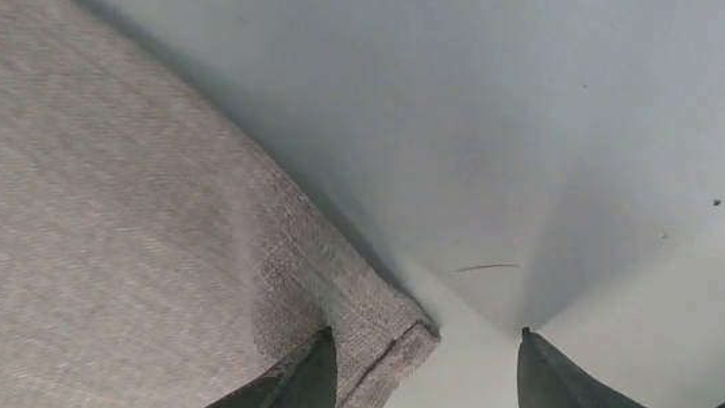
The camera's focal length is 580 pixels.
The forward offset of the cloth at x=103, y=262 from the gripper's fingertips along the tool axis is 0.021 m.
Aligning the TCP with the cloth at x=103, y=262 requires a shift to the left.
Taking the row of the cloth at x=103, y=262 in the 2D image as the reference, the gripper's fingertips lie below it.
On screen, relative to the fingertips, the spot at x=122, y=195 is higher.
